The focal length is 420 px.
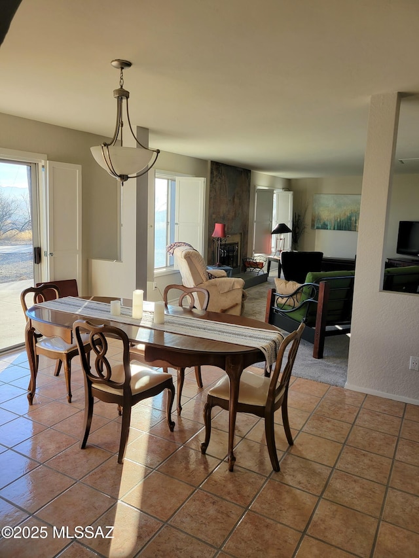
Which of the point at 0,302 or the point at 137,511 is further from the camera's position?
the point at 0,302

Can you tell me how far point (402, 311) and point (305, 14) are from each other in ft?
7.46

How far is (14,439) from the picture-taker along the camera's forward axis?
2.66 m

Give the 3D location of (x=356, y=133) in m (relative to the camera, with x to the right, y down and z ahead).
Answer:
(1.67, -1.65, 4.74)

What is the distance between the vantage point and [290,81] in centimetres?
293

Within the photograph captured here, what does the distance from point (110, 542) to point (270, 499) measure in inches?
32.9

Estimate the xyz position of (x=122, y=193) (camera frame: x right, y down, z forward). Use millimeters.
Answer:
(-993, -974, 4777)

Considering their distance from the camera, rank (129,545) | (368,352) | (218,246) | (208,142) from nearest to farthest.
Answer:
(129,545)
(368,352)
(208,142)
(218,246)

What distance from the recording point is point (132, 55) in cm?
251

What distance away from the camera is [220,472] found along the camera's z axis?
7.93ft

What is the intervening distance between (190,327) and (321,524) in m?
1.35

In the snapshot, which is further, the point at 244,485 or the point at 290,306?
the point at 290,306

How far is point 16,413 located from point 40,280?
2.01m

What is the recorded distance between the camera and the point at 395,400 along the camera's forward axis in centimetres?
343

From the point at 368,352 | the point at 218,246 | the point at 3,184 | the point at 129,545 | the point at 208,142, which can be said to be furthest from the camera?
the point at 218,246

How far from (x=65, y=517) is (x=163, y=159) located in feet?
17.4

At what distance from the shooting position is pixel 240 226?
874 cm

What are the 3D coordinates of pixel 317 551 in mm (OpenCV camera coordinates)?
(486, 1224, 1871)

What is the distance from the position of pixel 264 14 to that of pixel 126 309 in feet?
7.10

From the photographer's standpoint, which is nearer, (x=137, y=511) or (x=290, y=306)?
(x=137, y=511)

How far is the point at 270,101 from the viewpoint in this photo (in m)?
3.49

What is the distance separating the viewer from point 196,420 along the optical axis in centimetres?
300

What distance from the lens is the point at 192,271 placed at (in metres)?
5.35
